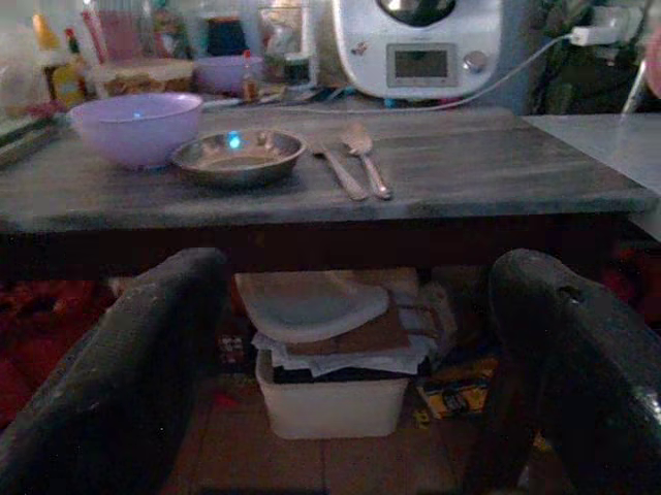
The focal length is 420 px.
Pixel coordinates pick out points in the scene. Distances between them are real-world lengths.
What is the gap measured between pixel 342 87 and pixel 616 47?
0.48m

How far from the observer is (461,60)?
2.377 ft

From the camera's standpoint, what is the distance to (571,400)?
0.07m

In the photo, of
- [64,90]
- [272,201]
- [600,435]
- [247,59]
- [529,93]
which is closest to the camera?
[600,435]

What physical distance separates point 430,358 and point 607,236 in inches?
20.42

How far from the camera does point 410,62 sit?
2.382ft

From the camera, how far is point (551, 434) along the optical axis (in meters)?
0.08

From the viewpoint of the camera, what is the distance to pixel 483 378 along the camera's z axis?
3.253ft

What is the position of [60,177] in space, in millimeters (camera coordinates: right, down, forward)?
(-312, -75, 460)

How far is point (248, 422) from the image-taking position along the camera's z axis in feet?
3.13

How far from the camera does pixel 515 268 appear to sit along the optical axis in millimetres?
93

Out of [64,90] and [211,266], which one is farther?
[64,90]

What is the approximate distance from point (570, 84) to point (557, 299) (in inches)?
38.73

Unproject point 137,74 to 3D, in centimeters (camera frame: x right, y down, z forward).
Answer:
(-33.4, -28.3, 68.6)

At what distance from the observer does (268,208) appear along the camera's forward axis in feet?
1.30

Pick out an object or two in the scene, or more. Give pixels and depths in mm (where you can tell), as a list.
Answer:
- shallow steel dish (237, 154): 492 mm
- small screen (419, 46): 731 mm
- dark grey wooden table (465, 170): 471 mm
- lilac plastic bowl (135, 125)

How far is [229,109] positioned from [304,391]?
55.5cm

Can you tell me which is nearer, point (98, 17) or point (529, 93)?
point (98, 17)
